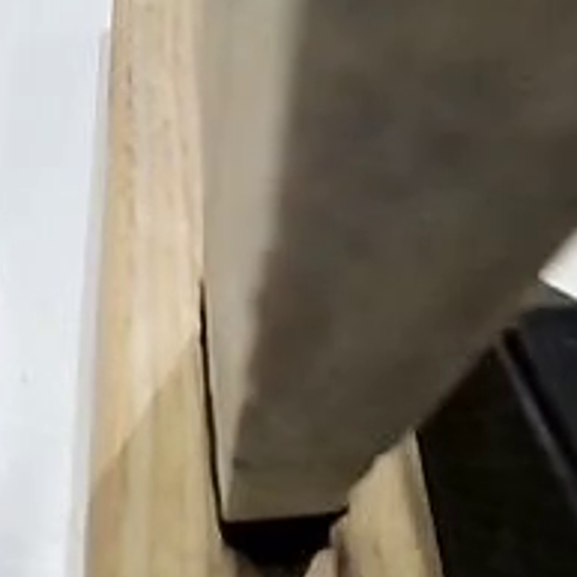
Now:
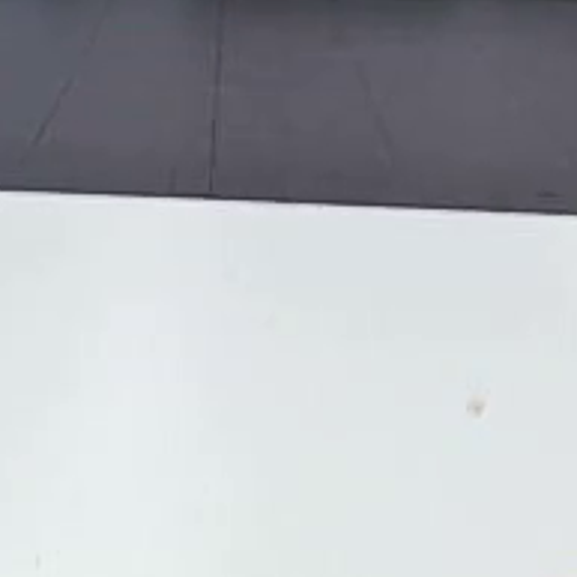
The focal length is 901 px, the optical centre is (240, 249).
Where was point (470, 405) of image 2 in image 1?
out of view
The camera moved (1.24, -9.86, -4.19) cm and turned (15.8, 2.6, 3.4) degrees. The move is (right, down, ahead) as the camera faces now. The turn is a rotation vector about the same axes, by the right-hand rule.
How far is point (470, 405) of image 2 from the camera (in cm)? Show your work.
In image 1: out of view, so can't triangulate
Depth ≈ 34.2 cm
